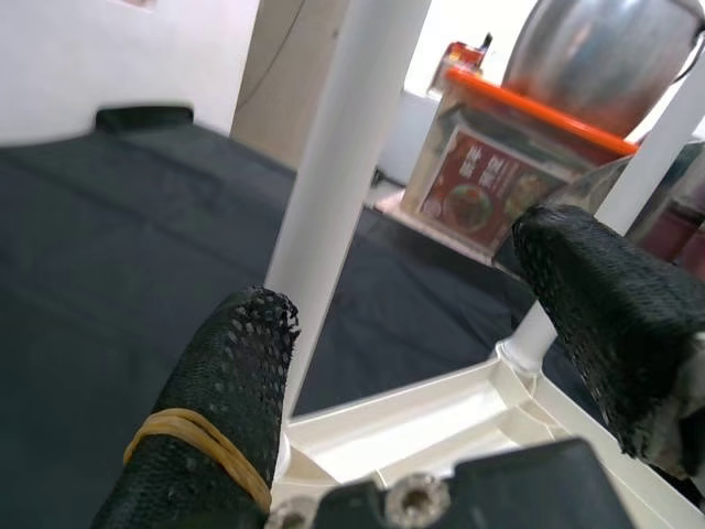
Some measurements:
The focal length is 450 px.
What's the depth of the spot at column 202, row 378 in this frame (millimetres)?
69mm
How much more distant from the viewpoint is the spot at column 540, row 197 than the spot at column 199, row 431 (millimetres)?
720mm
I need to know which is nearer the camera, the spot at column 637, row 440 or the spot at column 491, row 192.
The spot at column 637, row 440
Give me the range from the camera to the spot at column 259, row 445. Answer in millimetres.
69mm
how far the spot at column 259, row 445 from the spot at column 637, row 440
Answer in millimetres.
57mm
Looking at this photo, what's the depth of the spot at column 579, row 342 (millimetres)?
75mm
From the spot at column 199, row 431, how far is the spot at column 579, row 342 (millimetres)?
62mm
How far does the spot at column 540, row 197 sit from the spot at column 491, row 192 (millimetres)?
83mm
